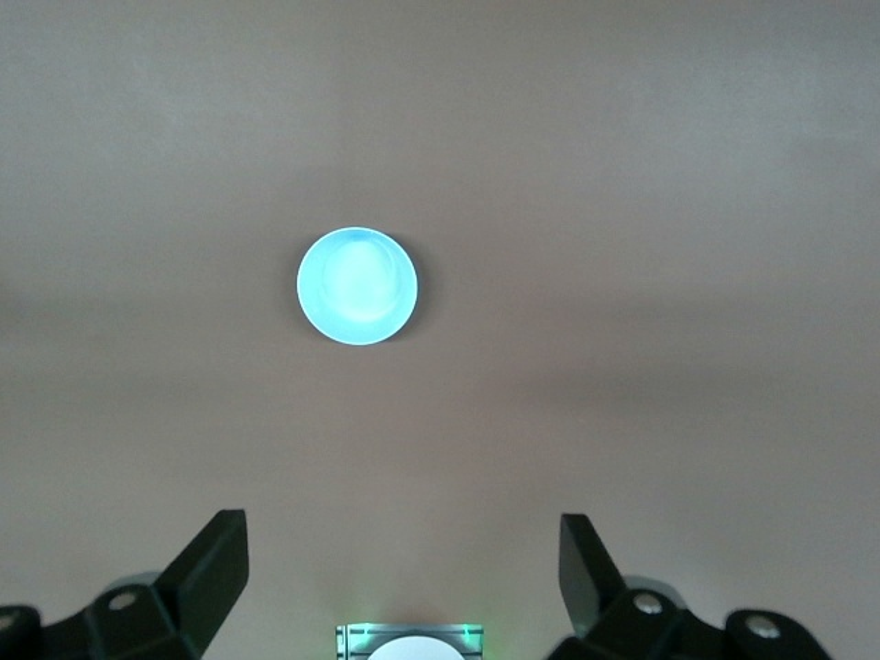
<question>For a two-finger grasp, how wide is the blue bowl in centimetres?</question>
<answer>Something like 12.6 cm.</answer>
<question>How far away does the blue bowl sit from the point where this was shot in centimetres?</question>
<answer>I'd estimate 57.8 cm.</answer>
